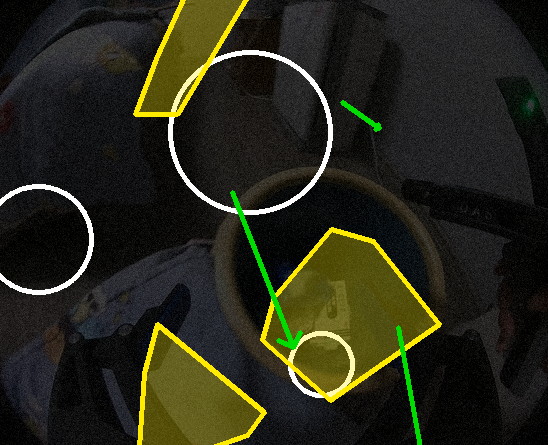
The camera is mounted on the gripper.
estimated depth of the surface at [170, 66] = 86.3 cm
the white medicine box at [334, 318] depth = 33.7 cm
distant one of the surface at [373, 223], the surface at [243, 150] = The surface at [243, 150]
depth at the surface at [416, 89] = 44.5 cm
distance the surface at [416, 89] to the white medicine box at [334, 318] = 69.5 cm
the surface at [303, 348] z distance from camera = 32.6 cm
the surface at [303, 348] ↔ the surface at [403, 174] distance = 63.9 cm
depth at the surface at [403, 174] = 62.4 cm
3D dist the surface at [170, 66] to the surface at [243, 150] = 85.2 cm
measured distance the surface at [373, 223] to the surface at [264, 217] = 16.4 cm
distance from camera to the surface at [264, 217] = 25.3 cm
